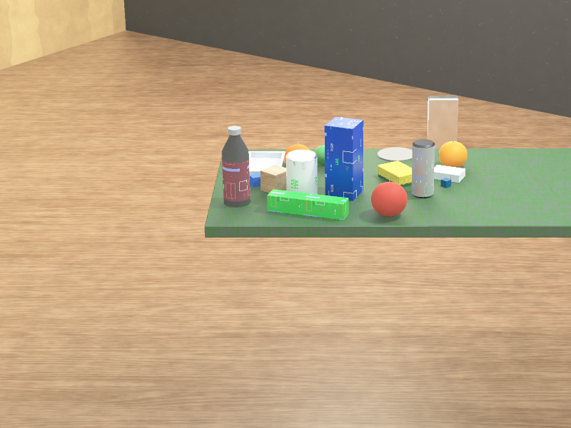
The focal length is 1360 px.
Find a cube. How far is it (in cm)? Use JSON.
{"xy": [273, 178], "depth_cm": 326.5}
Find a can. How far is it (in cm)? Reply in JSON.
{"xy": [302, 171], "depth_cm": 319.7}
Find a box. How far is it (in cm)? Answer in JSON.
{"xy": [344, 158], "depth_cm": 320.1}
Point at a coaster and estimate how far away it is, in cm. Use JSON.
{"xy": [395, 154], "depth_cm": 351.5}
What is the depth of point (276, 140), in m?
5.599
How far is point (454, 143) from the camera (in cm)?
340.4
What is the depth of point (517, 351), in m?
3.898
